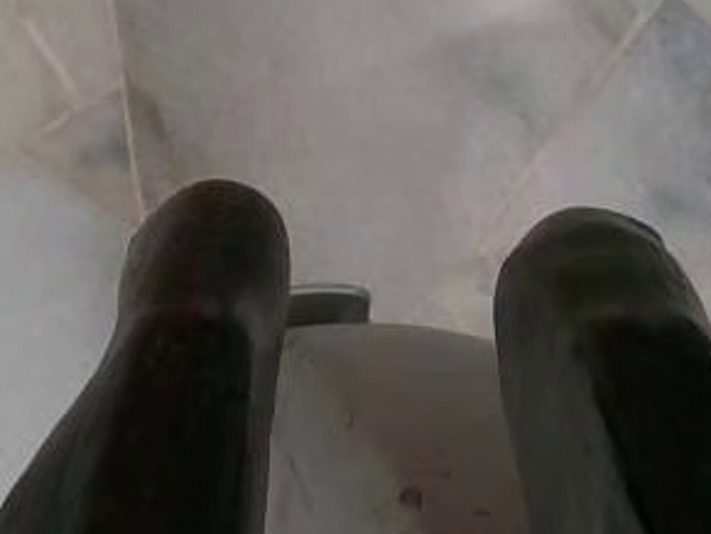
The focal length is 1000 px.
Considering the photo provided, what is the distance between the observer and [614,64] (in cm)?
67.8

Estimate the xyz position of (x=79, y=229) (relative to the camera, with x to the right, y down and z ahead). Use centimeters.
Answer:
(-17.2, -2.4, 61.7)

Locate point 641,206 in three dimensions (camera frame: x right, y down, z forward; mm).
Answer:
(194, -42, 685)

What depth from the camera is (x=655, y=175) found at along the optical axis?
0.686 m

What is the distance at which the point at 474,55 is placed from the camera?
0.660 meters

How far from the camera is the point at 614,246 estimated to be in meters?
0.089

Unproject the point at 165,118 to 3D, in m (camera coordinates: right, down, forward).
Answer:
(-0.120, -0.094, 0.624)

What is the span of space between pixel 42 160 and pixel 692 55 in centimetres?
44.1

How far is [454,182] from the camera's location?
660 millimetres

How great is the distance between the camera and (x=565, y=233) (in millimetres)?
93

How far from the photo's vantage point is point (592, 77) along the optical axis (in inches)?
26.60

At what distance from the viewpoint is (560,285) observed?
8.6 cm

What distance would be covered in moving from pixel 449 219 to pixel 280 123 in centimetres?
12.7

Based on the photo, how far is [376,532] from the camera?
12.5 centimetres
